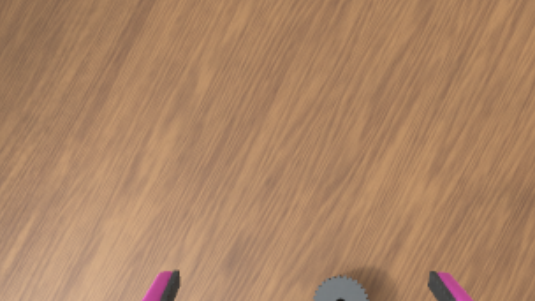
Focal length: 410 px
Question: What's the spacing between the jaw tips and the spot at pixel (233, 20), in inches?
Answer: approx. 8.9 inches

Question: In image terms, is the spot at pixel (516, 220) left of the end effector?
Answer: no

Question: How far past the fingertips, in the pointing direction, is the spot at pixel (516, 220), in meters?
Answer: approx. 0.097 meters

